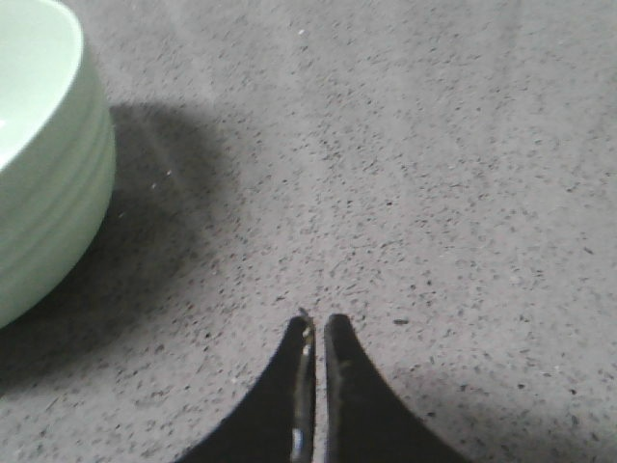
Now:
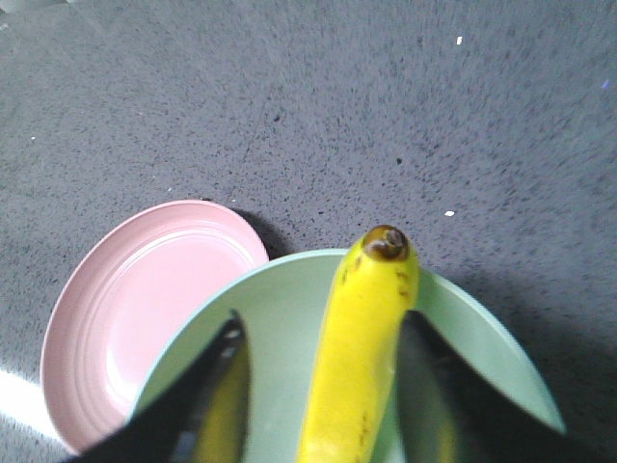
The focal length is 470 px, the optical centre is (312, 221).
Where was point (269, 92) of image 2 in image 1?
out of view
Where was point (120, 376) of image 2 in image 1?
out of view
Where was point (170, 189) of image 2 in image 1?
out of view
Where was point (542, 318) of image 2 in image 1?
[178, 109]
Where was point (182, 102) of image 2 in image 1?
out of view
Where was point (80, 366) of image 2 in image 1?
out of view
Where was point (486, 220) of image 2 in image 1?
[147, 63]
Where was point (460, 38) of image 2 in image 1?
out of view
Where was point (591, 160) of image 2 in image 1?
[227, 20]
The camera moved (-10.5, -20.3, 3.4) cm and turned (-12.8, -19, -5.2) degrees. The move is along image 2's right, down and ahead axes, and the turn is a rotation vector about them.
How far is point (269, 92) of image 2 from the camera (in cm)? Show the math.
Match in image 1: out of view, so can't triangulate
Estimated depth ≈ 44.9 cm
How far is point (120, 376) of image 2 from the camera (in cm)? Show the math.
Match in image 1: out of view, so can't triangulate
Estimated depth ≈ 35.6 cm
